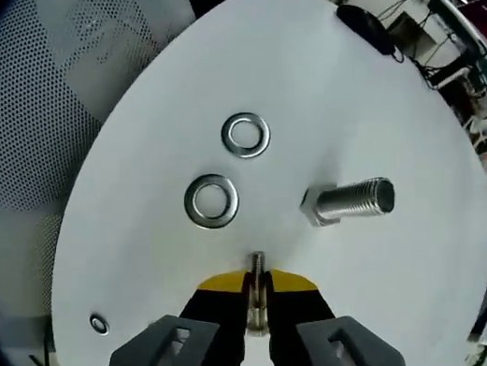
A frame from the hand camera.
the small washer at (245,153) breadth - 3.6 cm
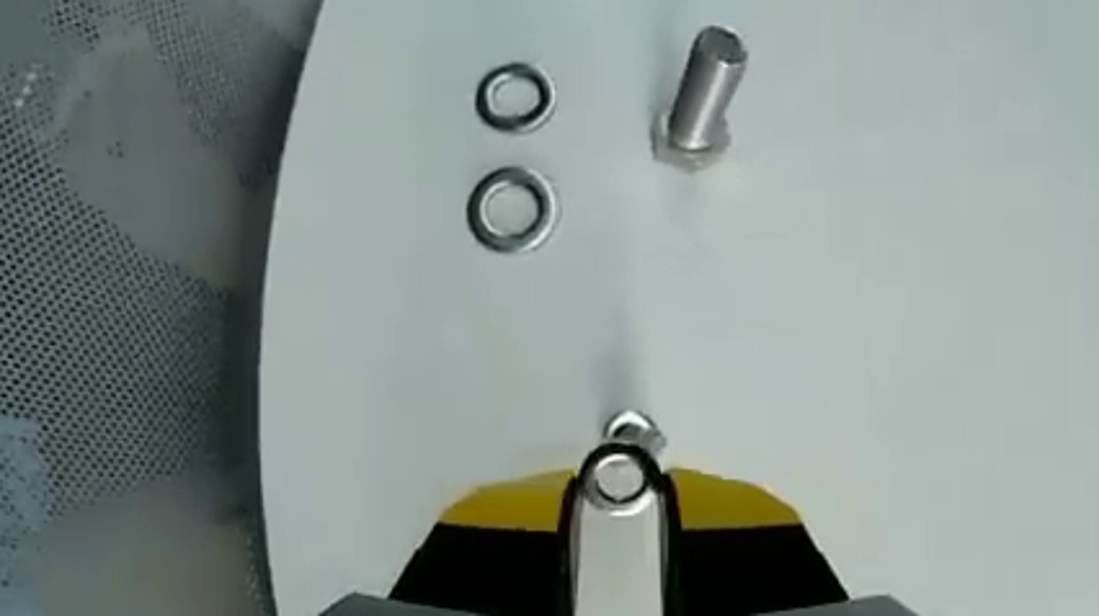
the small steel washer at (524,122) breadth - 3.5 cm
